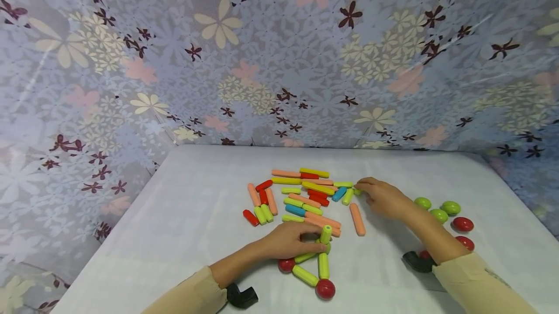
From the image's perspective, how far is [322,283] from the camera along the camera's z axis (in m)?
0.39

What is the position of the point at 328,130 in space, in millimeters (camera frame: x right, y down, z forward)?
(165, -86, 629)

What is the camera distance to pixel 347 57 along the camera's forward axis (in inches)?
15.97

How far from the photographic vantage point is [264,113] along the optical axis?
1.959 ft

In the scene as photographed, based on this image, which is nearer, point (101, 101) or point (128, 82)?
point (101, 101)

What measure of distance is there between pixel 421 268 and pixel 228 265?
354 mm

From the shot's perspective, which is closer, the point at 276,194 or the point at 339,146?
the point at 276,194

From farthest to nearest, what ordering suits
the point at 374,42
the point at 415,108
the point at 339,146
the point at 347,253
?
the point at 339,146 > the point at 415,108 > the point at 347,253 > the point at 374,42

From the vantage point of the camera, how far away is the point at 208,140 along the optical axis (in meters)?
0.77

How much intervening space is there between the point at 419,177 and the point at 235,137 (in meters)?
0.58

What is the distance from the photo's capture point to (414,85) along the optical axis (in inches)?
18.17

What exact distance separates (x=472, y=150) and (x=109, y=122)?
3.345 feet

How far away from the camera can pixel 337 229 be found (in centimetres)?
48.4

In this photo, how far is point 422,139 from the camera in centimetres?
59.6

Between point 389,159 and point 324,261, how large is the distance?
42.1 cm

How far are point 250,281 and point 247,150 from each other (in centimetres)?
46.2

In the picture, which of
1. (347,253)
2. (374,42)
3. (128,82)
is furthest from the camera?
(128,82)

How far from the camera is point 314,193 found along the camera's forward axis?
56.3cm

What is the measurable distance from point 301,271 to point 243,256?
0.396ft

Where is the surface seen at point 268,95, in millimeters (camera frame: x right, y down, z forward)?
(-12, -171, 531)

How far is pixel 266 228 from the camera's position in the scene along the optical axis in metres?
0.51

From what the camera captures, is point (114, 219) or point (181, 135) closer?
point (114, 219)

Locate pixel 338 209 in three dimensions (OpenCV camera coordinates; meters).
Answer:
(0.163, 0.147, 0.531)
